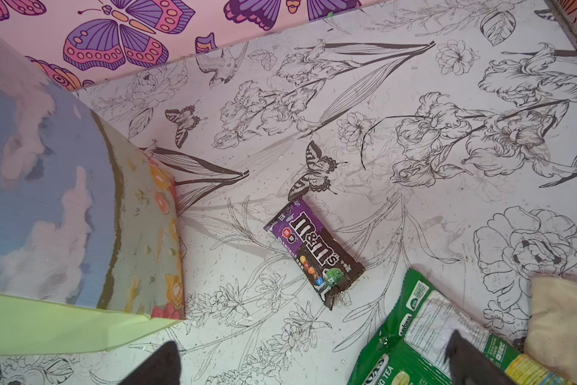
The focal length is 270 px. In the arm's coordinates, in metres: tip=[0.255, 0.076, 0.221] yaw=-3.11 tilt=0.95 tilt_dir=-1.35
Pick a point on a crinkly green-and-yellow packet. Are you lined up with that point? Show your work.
Crinkly green-and-yellow packet: at (397, 384)
Spot straight below the gripper: (365, 351)
Offset right in the image ~ 0.027 m
Offset up in the image ~ -0.024 m
Image right, in the arm's axes = (cos(yaw), sin(yaw)) = (cos(-3.11), sin(-3.11)) = (-1.000, -0.032)
Image up, in the arm's axes = (-sin(yaw), cos(yaw)) = (0.032, -1.000)
Move = offset right * image right + offset up * image up = 0.027 * (-1.000, -0.032) + (-0.024) * (0.032, -1.000) = (-0.028, 0.023) m
New position = tip + move = (0.255, 0.076) + (-0.028, 0.023) = (0.227, 0.099) m
Distance to move = sqrt((-0.028)**2 + 0.023**2) = 0.036 m
Lined up (within 0.02 m)? 0.036 >= 0.02, so no
